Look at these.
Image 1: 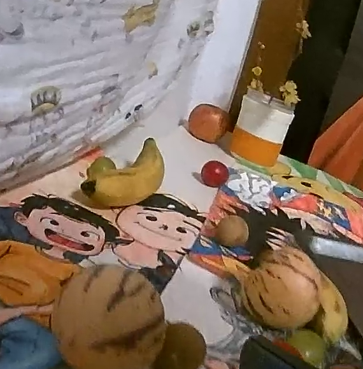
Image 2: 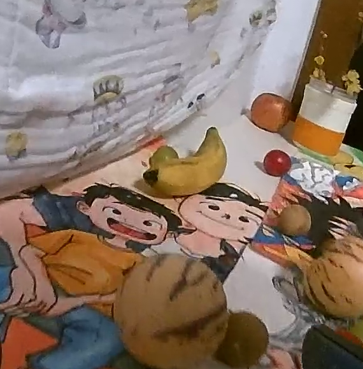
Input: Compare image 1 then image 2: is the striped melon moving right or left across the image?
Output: Right
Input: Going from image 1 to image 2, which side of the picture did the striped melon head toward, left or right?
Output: Right
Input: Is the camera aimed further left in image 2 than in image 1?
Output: Yes
